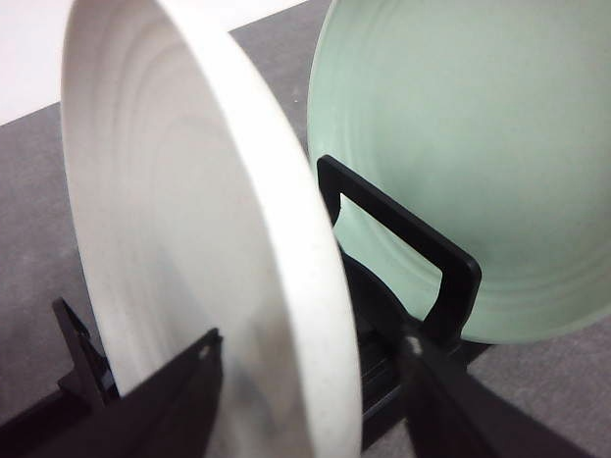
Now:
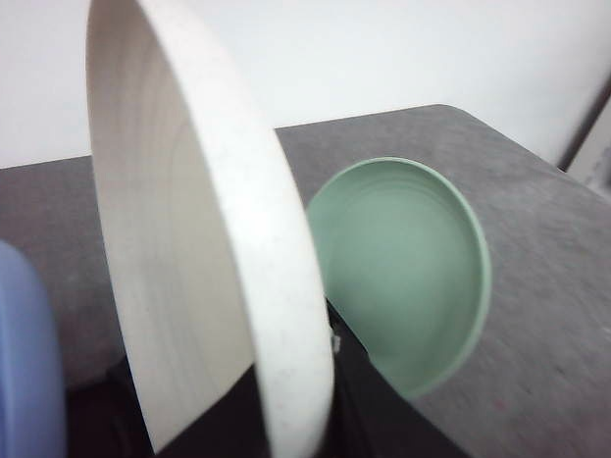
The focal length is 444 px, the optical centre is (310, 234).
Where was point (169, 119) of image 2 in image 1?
out of view
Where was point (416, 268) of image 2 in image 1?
[532, 90]
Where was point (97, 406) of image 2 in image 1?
[56, 438]
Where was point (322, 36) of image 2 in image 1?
out of view
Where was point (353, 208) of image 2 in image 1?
[390, 32]
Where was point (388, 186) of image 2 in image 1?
out of view
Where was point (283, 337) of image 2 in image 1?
moved
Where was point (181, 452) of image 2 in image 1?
on the gripper
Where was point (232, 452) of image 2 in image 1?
on the gripper
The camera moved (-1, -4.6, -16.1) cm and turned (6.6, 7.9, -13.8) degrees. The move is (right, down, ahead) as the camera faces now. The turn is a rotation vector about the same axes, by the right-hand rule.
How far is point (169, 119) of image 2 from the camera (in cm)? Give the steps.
In image 1: out of view, so can't triangulate
Depth ≈ 18.0 cm
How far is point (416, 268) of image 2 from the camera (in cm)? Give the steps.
In image 1: (532, 90)
Lens distortion: small
Without the rotation = (532, 90) rotated by (-6.6, -7.9, 13.8) degrees = (476, 196)
Disparity in y = 196 - 268 = -72 px
Pixels from centre = 196 - 234 = -38 px
Depth = (focal length · move down - pixels from centre · move ahead) / disparity = (444 · (-4.6) - (-38) · (-16.1)) / (-72) = (-2042.4 - 611.8) / (-72) = -2654.2 / (-72) = 36.9 cm
